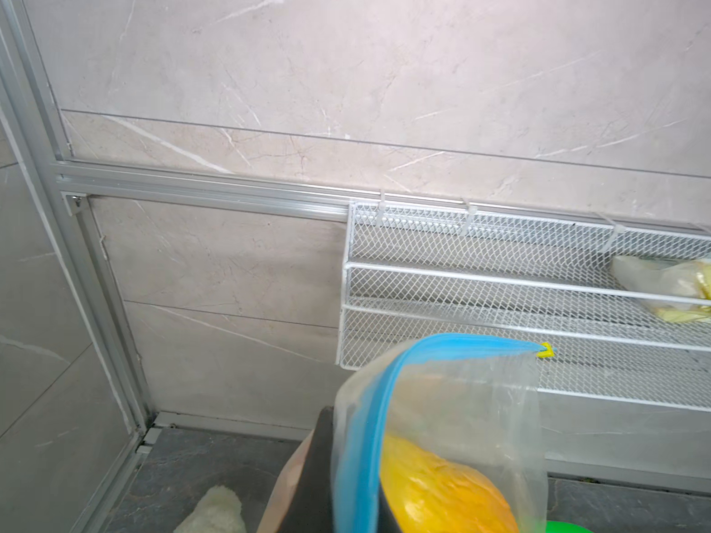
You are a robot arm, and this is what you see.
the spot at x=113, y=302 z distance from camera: 17 inches
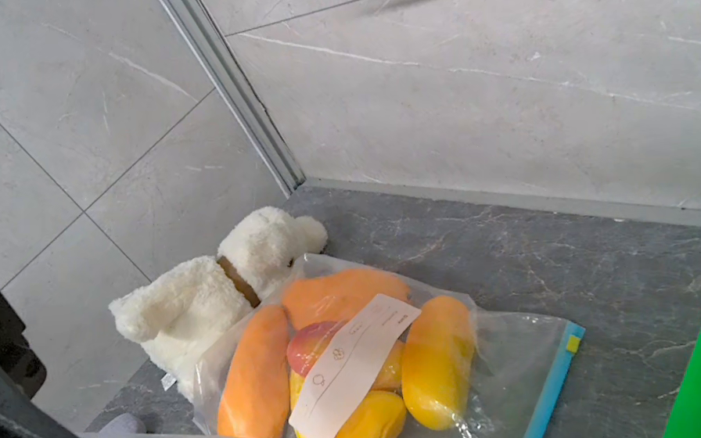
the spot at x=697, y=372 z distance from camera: 10 inches
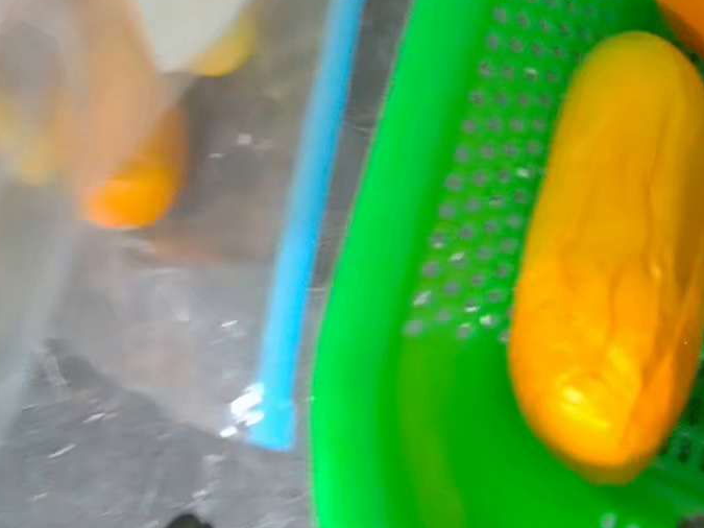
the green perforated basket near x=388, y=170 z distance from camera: 7 inches
